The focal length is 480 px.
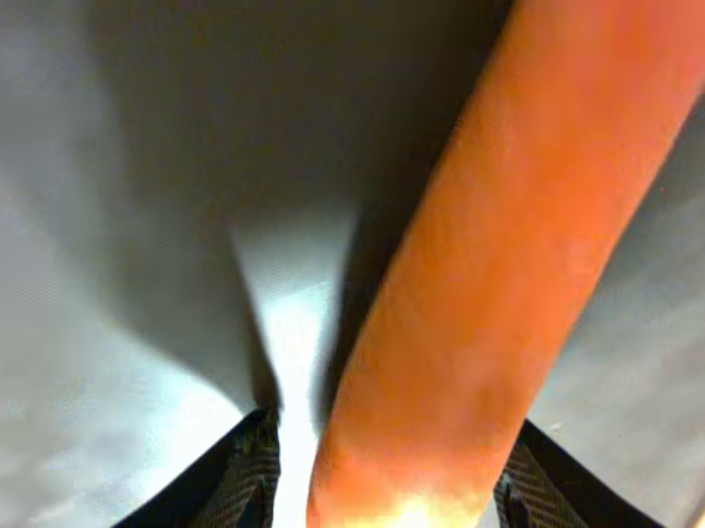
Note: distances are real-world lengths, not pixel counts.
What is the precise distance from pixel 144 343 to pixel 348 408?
3.7 cm

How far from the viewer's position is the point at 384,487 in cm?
7.5

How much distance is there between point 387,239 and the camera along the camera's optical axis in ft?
0.254

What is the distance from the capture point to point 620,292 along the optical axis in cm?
8.6

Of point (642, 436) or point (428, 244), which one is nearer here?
point (428, 244)

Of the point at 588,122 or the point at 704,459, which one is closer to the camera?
the point at 588,122

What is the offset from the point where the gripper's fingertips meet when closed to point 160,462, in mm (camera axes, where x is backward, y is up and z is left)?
(-6, -8, 45)

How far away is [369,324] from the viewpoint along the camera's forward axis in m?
0.081

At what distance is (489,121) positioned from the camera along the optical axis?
61 mm

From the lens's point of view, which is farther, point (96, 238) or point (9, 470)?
point (9, 470)

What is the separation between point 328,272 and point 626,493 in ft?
0.358

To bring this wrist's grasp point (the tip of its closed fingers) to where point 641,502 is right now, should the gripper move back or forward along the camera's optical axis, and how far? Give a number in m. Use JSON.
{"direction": "forward", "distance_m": 0.033}

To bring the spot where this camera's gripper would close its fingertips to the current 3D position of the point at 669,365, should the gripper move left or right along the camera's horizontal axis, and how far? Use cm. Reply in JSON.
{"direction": "right", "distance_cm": 6.3}

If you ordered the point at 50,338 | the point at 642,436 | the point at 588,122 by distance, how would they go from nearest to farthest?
the point at 588,122 → the point at 50,338 → the point at 642,436

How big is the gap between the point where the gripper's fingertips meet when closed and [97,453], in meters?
0.056

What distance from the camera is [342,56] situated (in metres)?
0.062

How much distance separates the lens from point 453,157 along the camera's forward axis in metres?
0.066

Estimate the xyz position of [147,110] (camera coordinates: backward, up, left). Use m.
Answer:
(-0.064, 0.020, 0.027)

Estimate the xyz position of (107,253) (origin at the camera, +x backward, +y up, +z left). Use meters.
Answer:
(-0.075, 0.002, 0.037)

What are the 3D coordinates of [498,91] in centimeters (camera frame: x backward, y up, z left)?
(-6.0, 2.2, -1.9)

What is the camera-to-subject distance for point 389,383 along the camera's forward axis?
73mm

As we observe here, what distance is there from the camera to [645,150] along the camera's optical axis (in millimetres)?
60

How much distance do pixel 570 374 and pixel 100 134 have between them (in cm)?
9.4

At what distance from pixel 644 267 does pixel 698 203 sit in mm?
14

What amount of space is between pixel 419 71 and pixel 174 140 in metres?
0.034

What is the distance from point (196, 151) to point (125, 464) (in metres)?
0.070

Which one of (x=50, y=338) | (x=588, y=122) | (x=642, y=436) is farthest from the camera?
(x=642, y=436)
